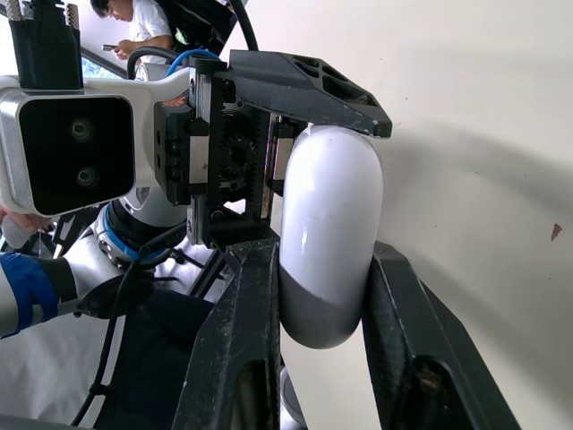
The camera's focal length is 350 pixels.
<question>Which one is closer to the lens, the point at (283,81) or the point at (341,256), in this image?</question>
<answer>The point at (341,256).</answer>
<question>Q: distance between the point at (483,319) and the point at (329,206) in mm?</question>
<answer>130mm.</answer>
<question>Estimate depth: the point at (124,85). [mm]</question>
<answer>156mm.</answer>
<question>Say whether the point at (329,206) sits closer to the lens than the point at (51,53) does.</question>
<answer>Yep.</answer>
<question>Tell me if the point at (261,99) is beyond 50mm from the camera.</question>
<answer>Yep.</answer>
